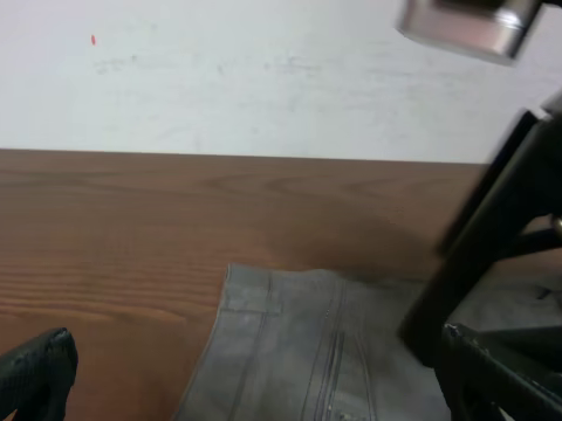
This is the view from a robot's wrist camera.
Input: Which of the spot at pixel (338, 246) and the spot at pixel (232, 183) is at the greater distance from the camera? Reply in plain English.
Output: The spot at pixel (232, 183), it's more distant.
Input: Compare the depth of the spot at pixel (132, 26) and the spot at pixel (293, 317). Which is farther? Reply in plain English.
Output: The spot at pixel (132, 26) sits farther back.
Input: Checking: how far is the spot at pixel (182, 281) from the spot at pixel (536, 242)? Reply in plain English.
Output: 27.4cm or so.
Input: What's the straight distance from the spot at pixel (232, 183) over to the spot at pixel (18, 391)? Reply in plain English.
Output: My estimate is 45.7cm.
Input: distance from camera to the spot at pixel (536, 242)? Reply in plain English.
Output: Approximately 17.7cm.
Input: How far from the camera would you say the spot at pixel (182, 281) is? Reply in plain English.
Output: Roughly 34.8cm from the viewpoint.
